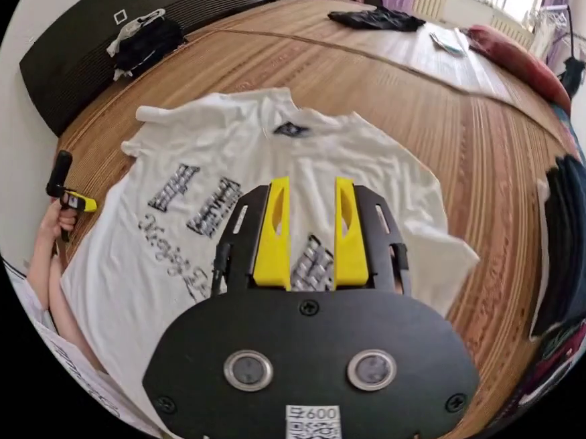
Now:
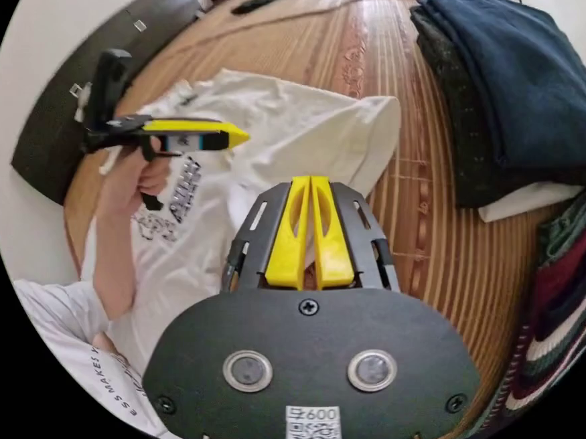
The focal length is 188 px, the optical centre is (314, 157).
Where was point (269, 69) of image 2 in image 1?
[424, 153]
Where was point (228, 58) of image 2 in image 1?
[354, 92]
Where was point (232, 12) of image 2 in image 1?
[329, 17]
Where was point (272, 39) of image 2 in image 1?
[410, 98]
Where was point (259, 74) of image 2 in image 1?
[413, 153]
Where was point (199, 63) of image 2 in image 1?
[303, 70]
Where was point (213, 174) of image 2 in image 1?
hidden
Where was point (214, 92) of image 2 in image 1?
[349, 142]
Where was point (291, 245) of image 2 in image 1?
moved
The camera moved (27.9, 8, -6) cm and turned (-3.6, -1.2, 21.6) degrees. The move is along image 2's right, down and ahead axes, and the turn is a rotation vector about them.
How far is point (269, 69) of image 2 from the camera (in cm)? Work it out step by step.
Match in image 1: (424, 153)
Lens distortion: too large to triangulate
Depth by eye ≈ 36.1 cm
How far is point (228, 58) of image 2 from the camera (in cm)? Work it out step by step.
Match in image 1: (354, 92)
Lens distortion: too large to triangulate
Depth by eye ≈ 46.0 cm
